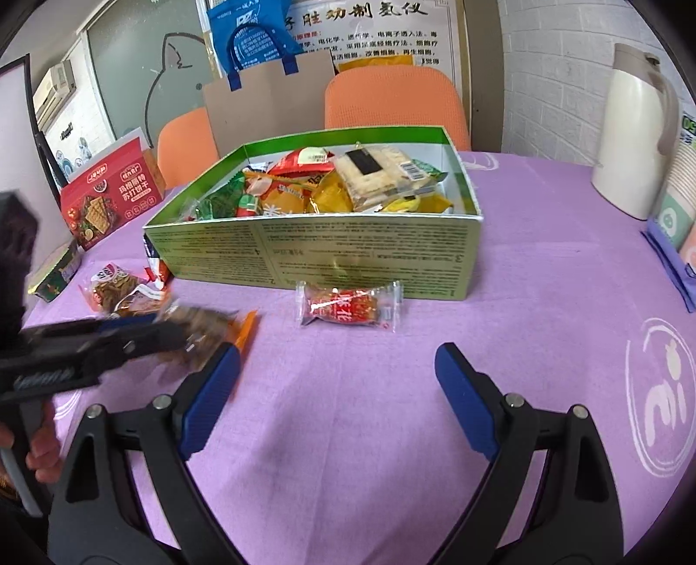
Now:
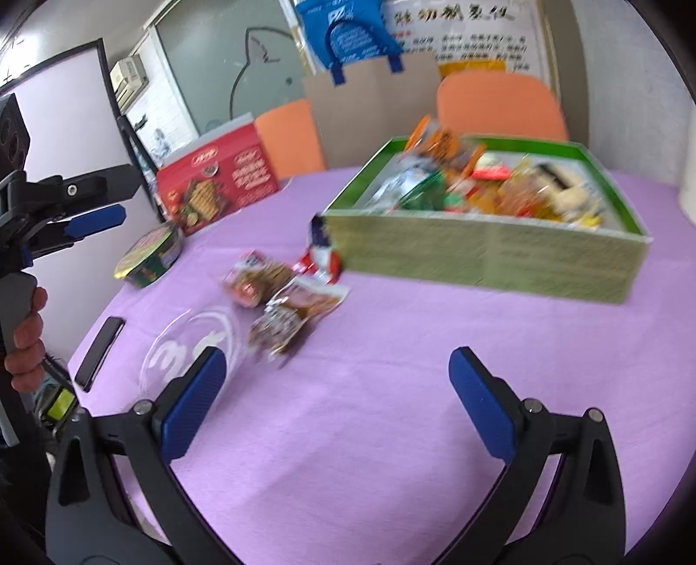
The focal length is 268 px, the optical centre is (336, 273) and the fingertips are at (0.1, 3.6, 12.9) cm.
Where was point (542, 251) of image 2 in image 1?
[316, 245]
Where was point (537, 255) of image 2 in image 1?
[313, 249]
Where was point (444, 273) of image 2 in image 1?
[239, 274]
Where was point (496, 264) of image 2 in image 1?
[276, 263]
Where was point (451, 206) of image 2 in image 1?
[243, 208]
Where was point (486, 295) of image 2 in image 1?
[280, 295]
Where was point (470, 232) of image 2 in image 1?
[240, 232]
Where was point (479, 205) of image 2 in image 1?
[277, 204]
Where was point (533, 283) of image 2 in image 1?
[325, 280]
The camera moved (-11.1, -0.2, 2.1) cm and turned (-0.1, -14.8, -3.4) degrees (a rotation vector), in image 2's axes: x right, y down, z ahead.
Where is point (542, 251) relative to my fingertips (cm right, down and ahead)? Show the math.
In image 1: (316, 245)
Lens distortion: too large to triangulate
Depth by eye ~ 14.5 cm
Right of the camera ~ 14.4 cm
Down from the camera ~ -1.6 cm
From the fingertips = (right, down, depth) - fingertips = (14.4, -1.6, 14.5) - (0.1, 3.6, 12.9) = (14.3, -5.2, 1.6) cm
Between the fingers? no
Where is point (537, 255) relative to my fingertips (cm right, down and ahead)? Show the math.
In image 1: (313, 249)
Lens distortion: too large to triangulate
Depth by eye ~ 15.0 cm
Right of the camera ~ 14.3 cm
Down from the camera ~ -1.3 cm
From the fingertips = (right, down, depth) - fingertips = (14.3, -1.3, 15.0) - (0.1, 3.6, 12.9) = (14.2, -4.9, 2.1) cm
Between the fingers? no
